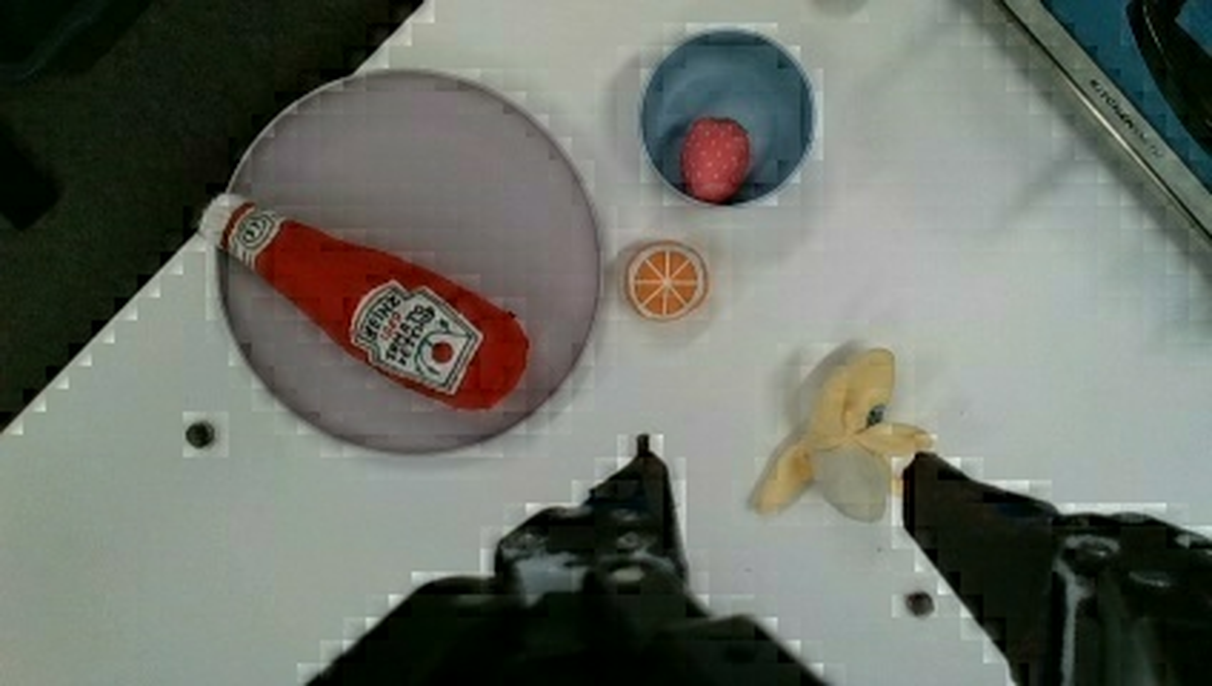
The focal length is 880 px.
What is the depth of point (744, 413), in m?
0.598
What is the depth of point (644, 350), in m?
0.595
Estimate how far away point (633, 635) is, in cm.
9.4
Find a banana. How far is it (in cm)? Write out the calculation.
Location: (847, 435)
Edge pixels: (804, 418), (890, 479)
Span in pixels = sqrt((890 - 804)**2 + (479 - 418)**2) = 105 px
Real span ~ 6.7 cm
Distance = focal length * real span / span in pixels = 880 * 6.7 / 105 = 56.2 cm
